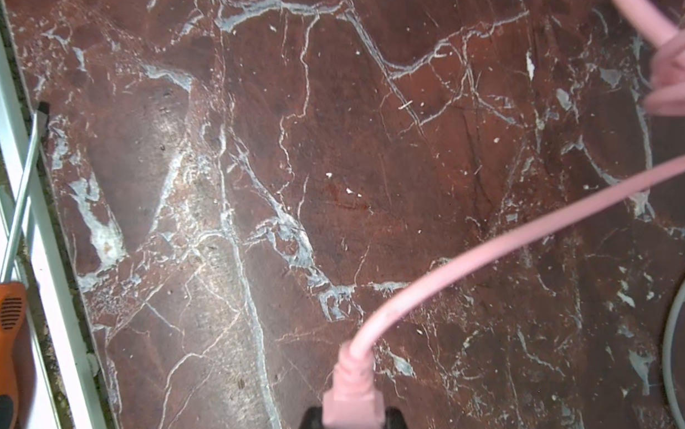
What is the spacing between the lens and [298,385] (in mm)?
222

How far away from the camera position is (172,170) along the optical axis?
0.228 m

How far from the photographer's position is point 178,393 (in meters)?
0.223

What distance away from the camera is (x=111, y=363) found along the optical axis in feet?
0.737

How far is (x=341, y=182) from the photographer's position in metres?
0.226

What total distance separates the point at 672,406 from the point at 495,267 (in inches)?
4.95

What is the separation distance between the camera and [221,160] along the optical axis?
0.228m

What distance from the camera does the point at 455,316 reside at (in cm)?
22.2

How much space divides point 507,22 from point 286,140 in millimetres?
152

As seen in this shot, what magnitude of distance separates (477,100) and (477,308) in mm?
117

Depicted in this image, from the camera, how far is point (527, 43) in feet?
0.744

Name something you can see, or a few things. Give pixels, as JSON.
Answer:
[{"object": "pink cable", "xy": [519, 232]}]

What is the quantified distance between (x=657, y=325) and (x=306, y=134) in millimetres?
236

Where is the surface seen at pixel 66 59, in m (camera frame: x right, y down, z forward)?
(-0.168, -0.088, 0.231)

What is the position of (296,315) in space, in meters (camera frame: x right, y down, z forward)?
(-0.028, 0.056, 0.224)
